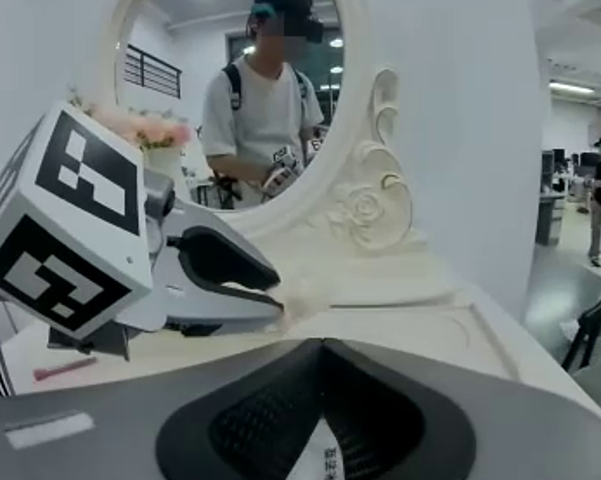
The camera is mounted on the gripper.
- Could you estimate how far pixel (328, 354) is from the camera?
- About 10.6 cm
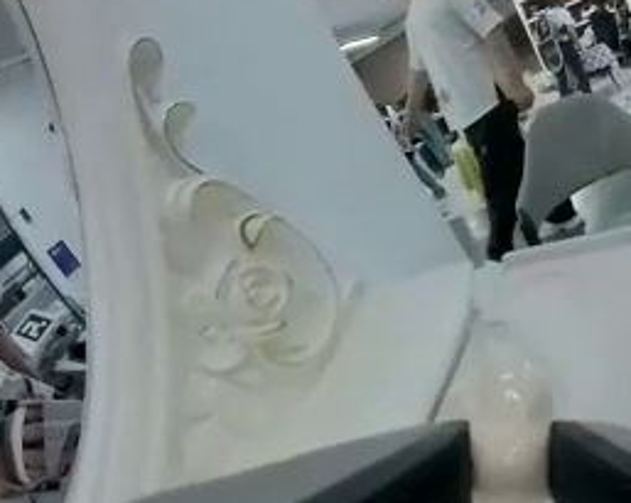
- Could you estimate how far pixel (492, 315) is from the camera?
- About 27.4 cm
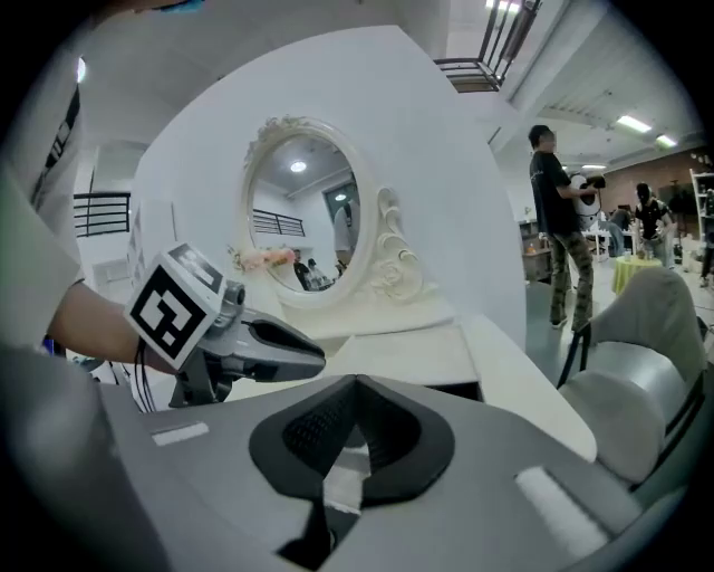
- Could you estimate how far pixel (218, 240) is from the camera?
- About 62.4 cm
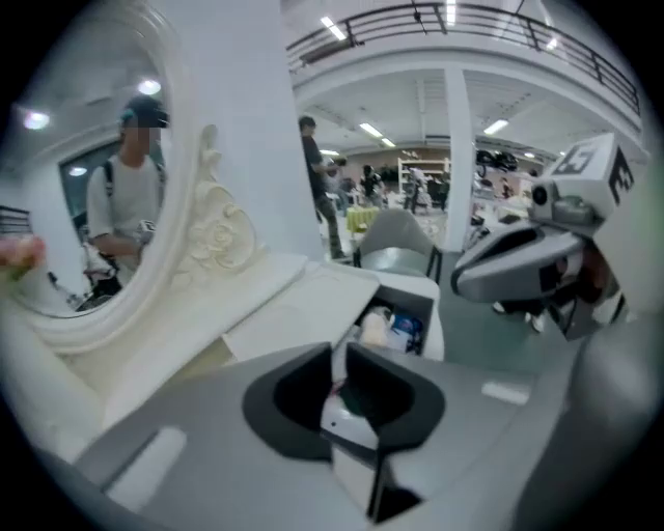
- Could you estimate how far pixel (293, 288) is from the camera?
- About 28.1 cm
